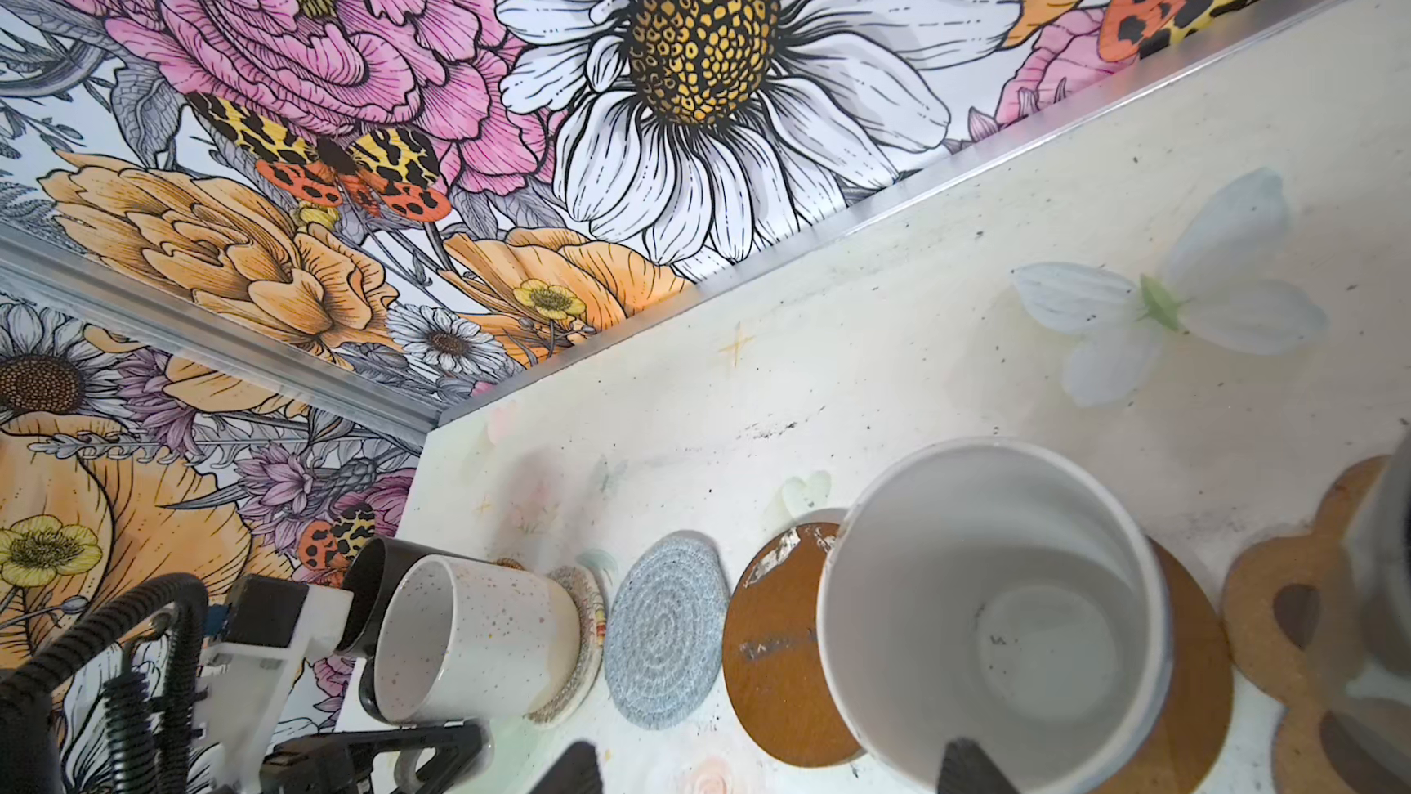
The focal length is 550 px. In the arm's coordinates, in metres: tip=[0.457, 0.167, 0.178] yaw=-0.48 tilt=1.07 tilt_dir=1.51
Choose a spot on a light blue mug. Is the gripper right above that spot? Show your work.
Light blue mug: at (993, 617)
Spot straight below the gripper: (890, 765)
Error right in the image ≈ 0.005 m
Error up in the image ≈ 0.047 m
Image right, in the arm's axes = (cos(yaw), sin(yaw)) = (cos(-0.48), sin(-0.48)) = (0.887, -0.462)
Image up, in the arm's axes = (-sin(yaw), cos(yaw)) = (0.462, 0.887)
Move = error right × image right + error up × image up = 0.005 × (0.887, -0.462) + 0.047 × (0.462, 0.887) = (0.026, 0.039) m
New position = tip + move = (0.457, 0.167) + (0.026, 0.039) = (0.483, 0.206) m
Distance to move = √(0.026² + 0.039²) = 0.047 m
Lined up (within 0.02 m)? 0.047 ≥ 0.02, so no
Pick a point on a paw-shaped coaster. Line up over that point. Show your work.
Paw-shaped coaster: at (1324, 676)
Spot straight below the gripper: (890, 765)
Error right in the image ≈ 0.095 m
Error up in the image ≈ 0.021 m
Image right, in the arm's axes = (cos(yaw), sin(yaw)) = (cos(-0.48), sin(-0.48)) = (0.887, -0.462)
Image up, in the arm's axes = (-sin(yaw), cos(yaw)) = (0.462, 0.887)
Move = error right × image right + error up × image up = 0.095 × (0.887, -0.462) + 0.021 × (0.462, 0.887) = (0.094, -0.025) m
New position = tip + move = (0.457, 0.167) + (0.094, -0.025) = (0.551, 0.142) m
Distance to move = √(0.094² + (-0.025)²) = 0.097 m
Lined up before the move (within 0.02 m)? 0.097 ≥ 0.02, so no
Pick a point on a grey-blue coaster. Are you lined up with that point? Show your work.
Grey-blue coaster: at (671, 630)
Spot straight below the gripper: (890, 765)
Error right in the image ≈ -0.190 m
Error up in the image ≈ 0.066 m
Image right, in the arm's axes = (cos(yaw), sin(yaw)) = (cos(-0.48), sin(-0.48)) = (0.887, -0.462)
Image up, in the arm's axes = (-sin(yaw), cos(yaw)) = (0.462, 0.887)
Move = error right × image right + error up × image up = -0.190 × (0.887, -0.462) + 0.066 × (0.462, 0.887) = (-0.138, 0.146) m
New position = tip + move = (0.457, 0.167) + (-0.138, 0.146) = (0.319, 0.313) m
Distance to move = √((-0.138)² + 0.146²) = 0.201 m
Lined up (within 0.02 m)? 0.201 ≥ 0.02, so no
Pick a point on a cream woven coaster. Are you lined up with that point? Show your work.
Cream woven coaster: at (589, 655)
Spot straight below the gripper: (890, 765)
Error right in the image ≈ -0.266 m
Error up in the image ≈ 0.059 m
Image right, in the arm's axes = (cos(yaw), sin(yaw)) = (cos(-0.48), sin(-0.48)) = (0.887, -0.462)
Image up, in the arm's axes = (-sin(yaw), cos(yaw)) = (0.462, 0.887)
Move = error right × image right + error up × image up = -0.266 × (0.887, -0.462) + 0.059 × (0.462, 0.887) = (-0.209, 0.175) m
New position = tip + move = (0.457, 0.167) + (-0.209, 0.175) = (0.248, 0.342) m
Distance to move = √((-0.209)² + 0.175²) = 0.273 m
Lined up (within 0.02 m)? 0.273 ≥ 0.02, so no
